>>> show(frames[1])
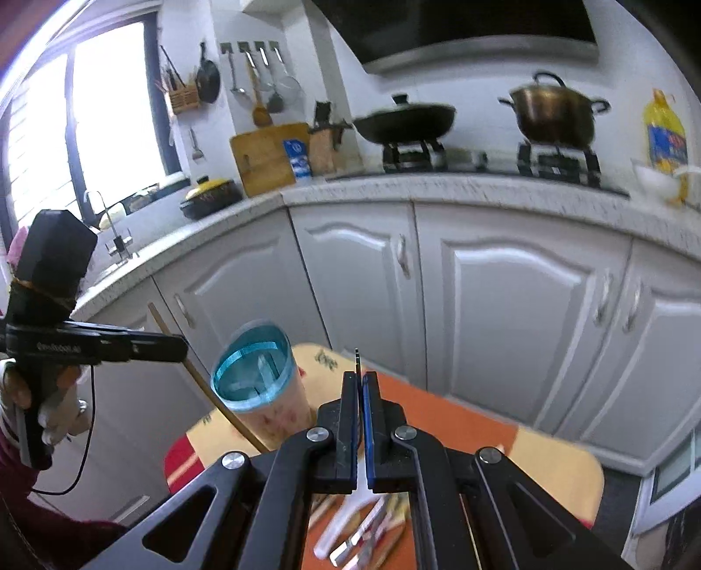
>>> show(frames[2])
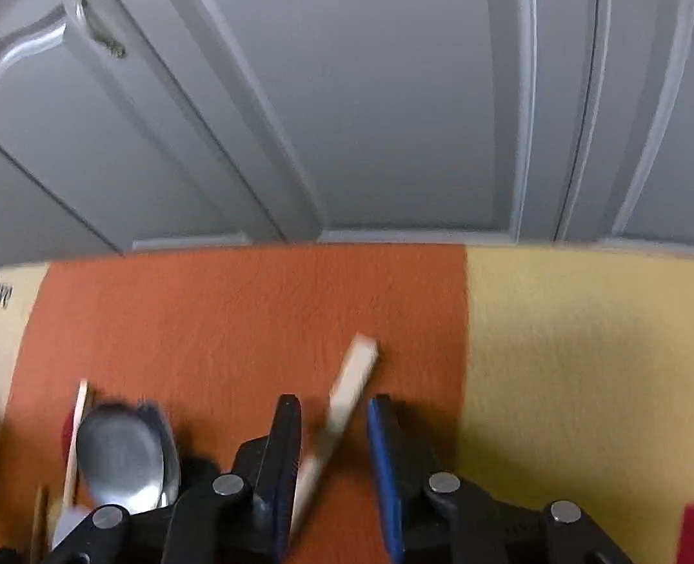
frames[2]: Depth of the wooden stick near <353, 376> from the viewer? ~13.0 centimetres
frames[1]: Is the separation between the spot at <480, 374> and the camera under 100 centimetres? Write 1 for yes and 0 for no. 1
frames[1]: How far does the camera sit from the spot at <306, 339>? ~103.3 centimetres
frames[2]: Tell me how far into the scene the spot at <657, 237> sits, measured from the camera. ~47.3 centimetres
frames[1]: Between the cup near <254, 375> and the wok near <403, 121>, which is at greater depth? The wok
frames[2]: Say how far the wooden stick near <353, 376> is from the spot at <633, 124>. ~42.6 centimetres
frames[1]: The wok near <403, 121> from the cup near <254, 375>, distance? ~70.3 centimetres
